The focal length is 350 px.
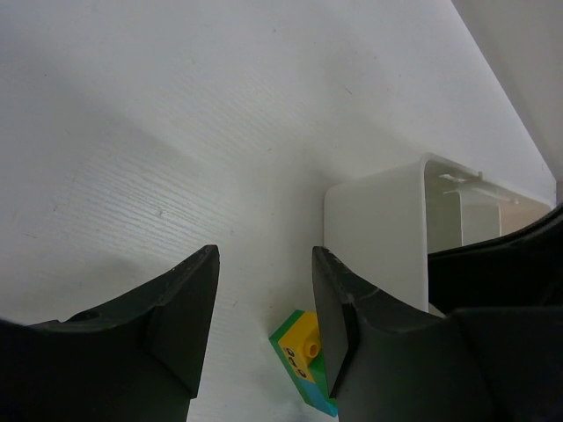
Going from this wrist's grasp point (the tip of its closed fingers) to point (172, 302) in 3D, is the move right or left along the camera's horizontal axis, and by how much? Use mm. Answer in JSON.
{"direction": "left", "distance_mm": 22}

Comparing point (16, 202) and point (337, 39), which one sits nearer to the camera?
point (16, 202)

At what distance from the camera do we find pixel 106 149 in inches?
7.01

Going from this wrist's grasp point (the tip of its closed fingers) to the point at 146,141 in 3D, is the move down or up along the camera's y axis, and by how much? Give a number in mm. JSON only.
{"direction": "up", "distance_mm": 58}

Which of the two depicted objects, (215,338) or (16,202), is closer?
(16,202)

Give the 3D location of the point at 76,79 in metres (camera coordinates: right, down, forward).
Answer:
(-0.104, -0.069, 0.172)

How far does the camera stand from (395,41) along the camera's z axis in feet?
1.22

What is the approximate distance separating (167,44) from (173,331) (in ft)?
0.59

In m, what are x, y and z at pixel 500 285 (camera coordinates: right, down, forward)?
(0.129, 0.041, 0.202)

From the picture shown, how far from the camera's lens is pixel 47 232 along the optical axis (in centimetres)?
15.9

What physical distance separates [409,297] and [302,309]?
84mm

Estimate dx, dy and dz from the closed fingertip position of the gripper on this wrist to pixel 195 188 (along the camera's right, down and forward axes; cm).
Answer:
(-4.7, -3.3, 5.9)

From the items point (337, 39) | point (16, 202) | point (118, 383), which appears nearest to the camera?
point (118, 383)

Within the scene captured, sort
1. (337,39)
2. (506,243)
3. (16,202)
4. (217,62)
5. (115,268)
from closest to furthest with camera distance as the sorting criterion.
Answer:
(16,202) < (115,268) < (506,243) < (217,62) < (337,39)

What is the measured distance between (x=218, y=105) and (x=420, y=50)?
305mm

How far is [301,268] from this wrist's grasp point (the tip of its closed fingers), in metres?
0.11

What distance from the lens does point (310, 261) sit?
0.26m

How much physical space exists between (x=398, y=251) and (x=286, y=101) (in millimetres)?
138

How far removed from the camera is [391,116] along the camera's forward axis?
35.4 centimetres

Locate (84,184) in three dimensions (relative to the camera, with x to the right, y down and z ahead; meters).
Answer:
(-0.099, -0.016, 0.170)

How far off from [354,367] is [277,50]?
9.65 inches

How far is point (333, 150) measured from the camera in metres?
0.29

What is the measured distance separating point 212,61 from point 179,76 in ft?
0.09

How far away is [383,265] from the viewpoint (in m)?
0.22

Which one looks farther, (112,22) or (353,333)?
(112,22)

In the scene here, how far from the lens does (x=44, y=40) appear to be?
164 millimetres

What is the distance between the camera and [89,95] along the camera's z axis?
0.17 m
